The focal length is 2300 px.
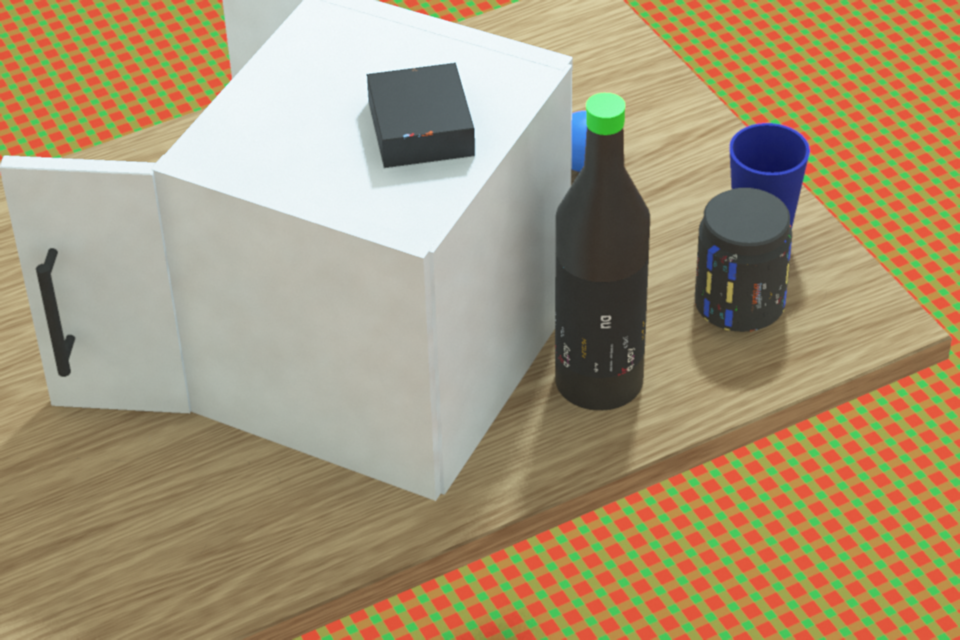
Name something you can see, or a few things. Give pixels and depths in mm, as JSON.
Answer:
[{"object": "jar", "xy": [743, 260], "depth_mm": 1945}]

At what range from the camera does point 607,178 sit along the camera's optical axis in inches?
70.57

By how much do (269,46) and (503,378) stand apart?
0.337m

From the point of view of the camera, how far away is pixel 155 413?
195.4cm

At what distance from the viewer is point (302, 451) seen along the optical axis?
1.918m

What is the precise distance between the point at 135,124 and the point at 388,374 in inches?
71.33

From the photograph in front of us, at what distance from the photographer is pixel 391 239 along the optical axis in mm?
1702

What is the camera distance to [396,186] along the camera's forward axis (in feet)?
5.726

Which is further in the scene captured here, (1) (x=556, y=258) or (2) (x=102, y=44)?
(2) (x=102, y=44)

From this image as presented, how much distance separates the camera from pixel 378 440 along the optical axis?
73.21 inches

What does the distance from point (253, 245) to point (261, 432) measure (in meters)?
0.219

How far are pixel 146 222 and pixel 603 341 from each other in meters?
0.384

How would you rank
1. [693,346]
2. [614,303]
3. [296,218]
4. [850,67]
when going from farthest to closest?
[850,67] → [693,346] → [614,303] → [296,218]

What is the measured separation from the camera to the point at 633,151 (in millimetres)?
2184

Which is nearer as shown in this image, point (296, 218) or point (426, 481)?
point (296, 218)

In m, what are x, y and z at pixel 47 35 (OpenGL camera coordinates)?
(-0.691, 0.455, -3.681)

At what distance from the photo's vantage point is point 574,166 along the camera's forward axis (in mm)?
2141

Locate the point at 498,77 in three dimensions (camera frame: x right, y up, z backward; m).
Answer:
(0.015, 0.193, -1.837)
